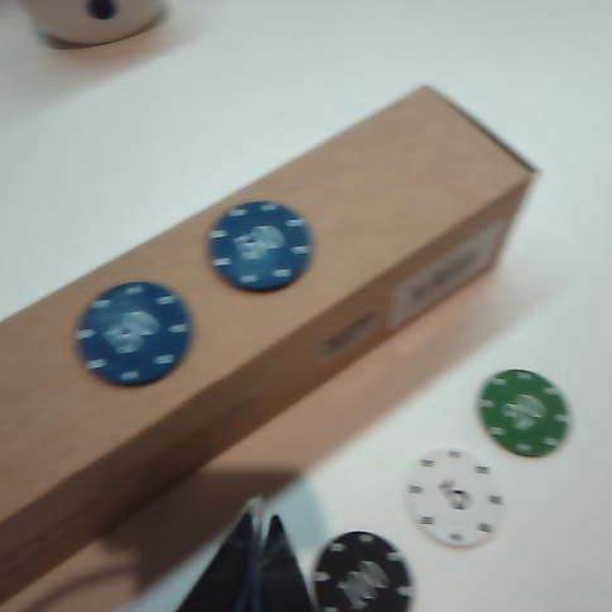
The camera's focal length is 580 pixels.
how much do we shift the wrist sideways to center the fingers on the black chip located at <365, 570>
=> 2.8 centimetres right
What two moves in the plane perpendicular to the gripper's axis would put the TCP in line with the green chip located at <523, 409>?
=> 10.0 centimetres right and 8.4 centimetres down
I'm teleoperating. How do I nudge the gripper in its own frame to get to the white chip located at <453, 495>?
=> 6.6 centimetres right, 10.5 centimetres down and 10.8 centimetres forward
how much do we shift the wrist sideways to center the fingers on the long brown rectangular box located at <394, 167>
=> 4.0 centimetres right
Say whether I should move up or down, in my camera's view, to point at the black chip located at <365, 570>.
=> Down
